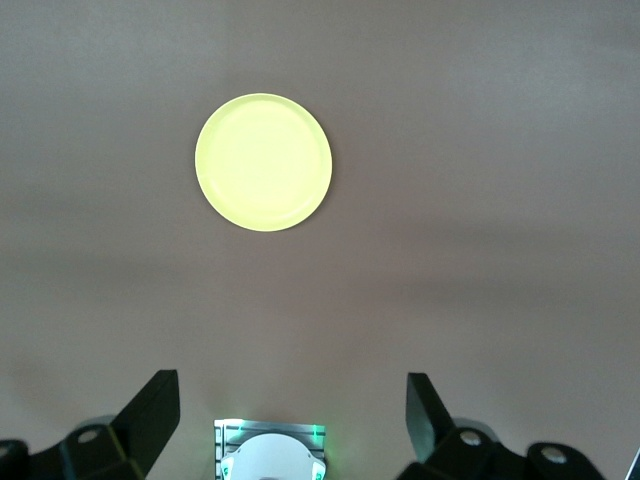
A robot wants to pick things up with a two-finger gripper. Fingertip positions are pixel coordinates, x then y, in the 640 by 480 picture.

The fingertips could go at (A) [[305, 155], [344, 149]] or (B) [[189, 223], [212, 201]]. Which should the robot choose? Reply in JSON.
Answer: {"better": "A", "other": "finger_hits_object"}

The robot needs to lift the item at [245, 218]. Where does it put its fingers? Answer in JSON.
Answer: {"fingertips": [[221, 224], [243, 200]]}

